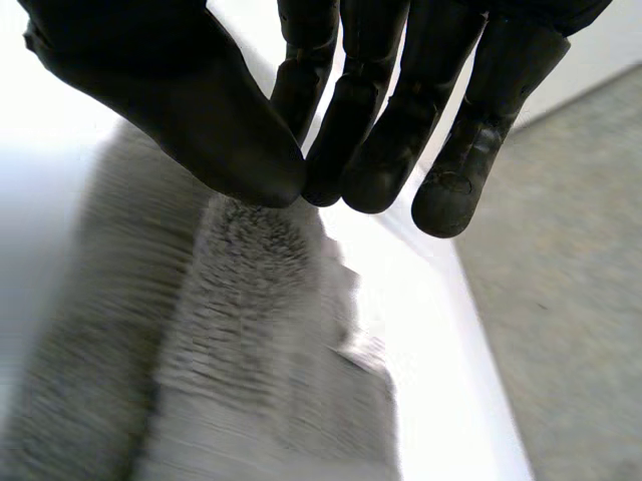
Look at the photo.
If you measured from the camera, would point x=613, y=26 or point x=540, y=108 be closer?

point x=613, y=26

what is distance of point x=499, y=419 to the camera
[centimetres] No need to be exact. Write numbers in words.

fifty-three centimetres

Need depth of point x=628, y=370 from the camera. [centimetres] No need to be exact. Write numbers in words.

fifty-three centimetres

Work out whether point x=544, y=438 or point x=508, y=204 is the more distant one.

point x=508, y=204

